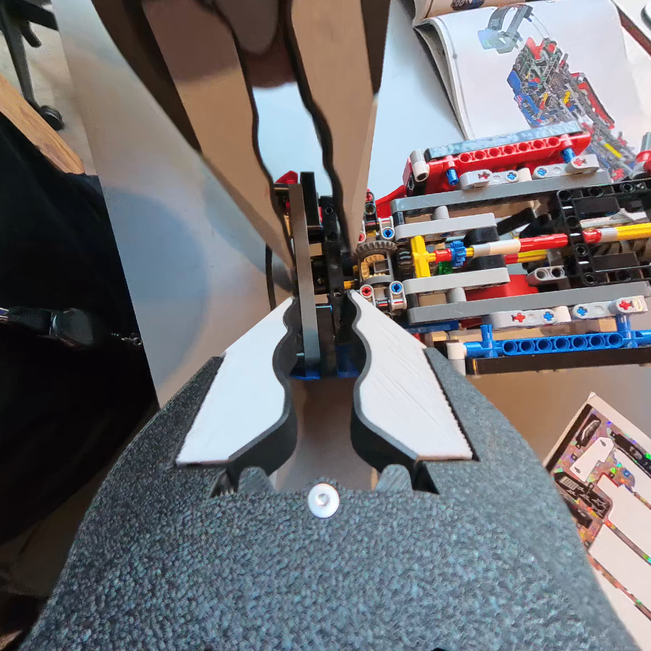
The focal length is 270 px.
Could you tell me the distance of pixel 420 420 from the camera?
0.236 ft

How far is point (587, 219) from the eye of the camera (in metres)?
0.15

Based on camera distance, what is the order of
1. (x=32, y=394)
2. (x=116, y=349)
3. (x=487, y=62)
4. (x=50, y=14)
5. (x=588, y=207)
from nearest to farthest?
(x=588, y=207) → (x=32, y=394) → (x=116, y=349) → (x=487, y=62) → (x=50, y=14)

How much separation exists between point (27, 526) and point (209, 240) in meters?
0.28

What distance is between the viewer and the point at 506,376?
0.644ft

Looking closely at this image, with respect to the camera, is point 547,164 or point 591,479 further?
point 591,479

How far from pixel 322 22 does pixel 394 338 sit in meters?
0.11

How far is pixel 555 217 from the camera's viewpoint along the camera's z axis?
148mm

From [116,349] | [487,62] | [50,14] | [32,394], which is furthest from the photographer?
[50,14]

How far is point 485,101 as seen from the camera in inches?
10.14

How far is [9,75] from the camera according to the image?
1105 millimetres

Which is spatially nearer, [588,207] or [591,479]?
[588,207]

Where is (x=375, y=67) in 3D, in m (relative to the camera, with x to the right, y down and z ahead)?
(0.019, -0.097, 0.103)

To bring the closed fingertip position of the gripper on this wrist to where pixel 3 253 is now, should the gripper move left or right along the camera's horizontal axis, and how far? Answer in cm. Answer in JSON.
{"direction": "left", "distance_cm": 19.5}

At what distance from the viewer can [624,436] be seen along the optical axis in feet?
0.62

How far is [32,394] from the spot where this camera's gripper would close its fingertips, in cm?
20.0

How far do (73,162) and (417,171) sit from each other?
1297 mm

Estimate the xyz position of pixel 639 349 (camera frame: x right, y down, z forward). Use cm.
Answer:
(14.7, 1.1, 12.7)

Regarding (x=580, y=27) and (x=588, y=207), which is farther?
(x=580, y=27)

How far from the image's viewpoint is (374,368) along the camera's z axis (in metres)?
0.09

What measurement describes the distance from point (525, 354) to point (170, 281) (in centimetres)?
22.7

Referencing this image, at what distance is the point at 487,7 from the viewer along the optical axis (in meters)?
0.27

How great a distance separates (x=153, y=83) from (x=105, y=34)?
29.8 cm

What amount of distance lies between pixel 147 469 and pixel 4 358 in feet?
0.59

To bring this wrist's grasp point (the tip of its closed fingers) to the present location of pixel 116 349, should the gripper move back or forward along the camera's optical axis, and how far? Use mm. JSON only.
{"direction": "forward", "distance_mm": 67}

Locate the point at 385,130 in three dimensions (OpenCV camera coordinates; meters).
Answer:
(0.055, -0.180, 0.252)

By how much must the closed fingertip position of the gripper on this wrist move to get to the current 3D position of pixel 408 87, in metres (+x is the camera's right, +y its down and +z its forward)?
(0.082, -0.219, 0.115)
